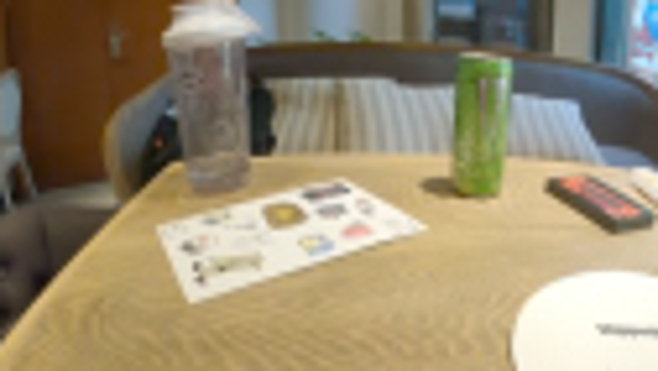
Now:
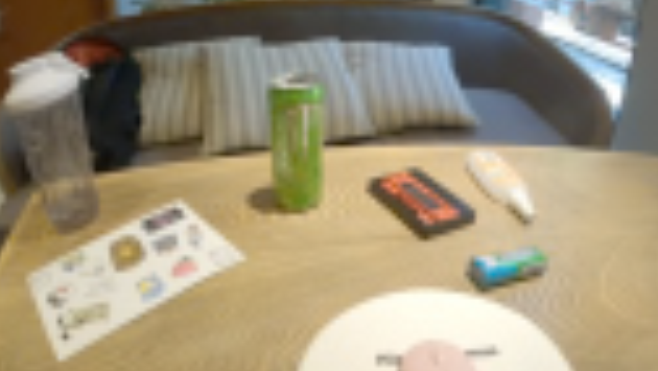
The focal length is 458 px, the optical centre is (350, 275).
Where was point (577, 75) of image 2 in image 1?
out of view
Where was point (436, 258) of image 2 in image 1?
[628, 249]
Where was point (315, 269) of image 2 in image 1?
[509, 245]
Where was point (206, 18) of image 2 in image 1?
[341, 54]
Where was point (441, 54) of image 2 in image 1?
[571, 109]
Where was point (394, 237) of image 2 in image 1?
[583, 228]
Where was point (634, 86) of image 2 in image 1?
out of view
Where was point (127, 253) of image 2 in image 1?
[285, 215]
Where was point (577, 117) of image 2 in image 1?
out of view
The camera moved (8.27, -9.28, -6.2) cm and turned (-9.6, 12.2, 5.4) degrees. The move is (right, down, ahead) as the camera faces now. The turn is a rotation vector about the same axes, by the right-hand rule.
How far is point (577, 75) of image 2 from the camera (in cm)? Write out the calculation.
Match in image 1: out of view, so can't triangulate
Depth by eye: about 123.4 cm
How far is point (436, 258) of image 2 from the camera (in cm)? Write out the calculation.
Match in image 1: (628, 249)
Lens distortion: too large to triangulate
Depth by eye: about 46.9 cm
